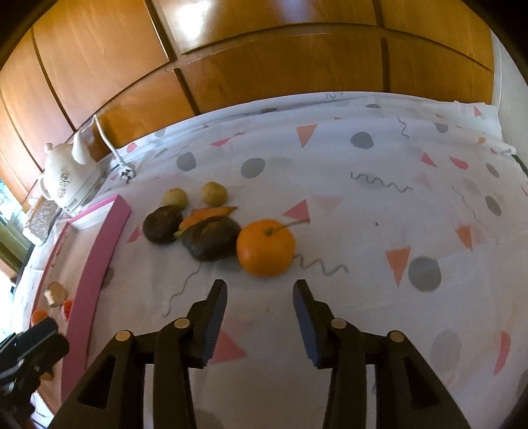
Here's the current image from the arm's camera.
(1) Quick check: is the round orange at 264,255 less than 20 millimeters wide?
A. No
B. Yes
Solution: A
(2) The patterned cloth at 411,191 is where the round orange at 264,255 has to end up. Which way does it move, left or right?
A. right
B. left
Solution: A
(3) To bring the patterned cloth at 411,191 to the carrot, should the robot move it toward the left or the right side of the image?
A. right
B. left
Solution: B
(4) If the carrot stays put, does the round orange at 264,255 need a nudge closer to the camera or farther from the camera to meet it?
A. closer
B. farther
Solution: B
